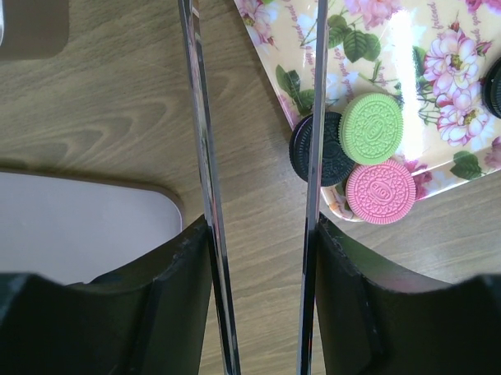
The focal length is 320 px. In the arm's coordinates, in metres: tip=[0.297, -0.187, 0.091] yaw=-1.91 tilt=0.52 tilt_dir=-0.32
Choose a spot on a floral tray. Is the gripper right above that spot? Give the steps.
Floral tray: pixel (410, 46)
Going straight down, the gripper lands at: (264, 164)
Offset right in the image ≈ 0.089 m
Offset up in the image ≈ 0.077 m
Image right, in the arm's axes = (cos(yaw), sin(yaw)) = (cos(-1.91), sin(-1.91)) = (-0.333, -0.943)
Image up, in the arm's axes = (-sin(yaw), cos(yaw)) = (0.943, -0.333)
Move = offset right × image right + offset up × image up = 0.089 × (-0.333, -0.943) + 0.077 × (0.943, -0.333) = (0.043, -0.110) m
Goal = tip + move = (0.297, -0.187) + (0.043, -0.110) = (0.340, -0.297) m
Distance to move = √(0.043² + (-0.110)²) = 0.118 m
Lined up (within 0.02 m)? 0.118 ≥ 0.02, so no
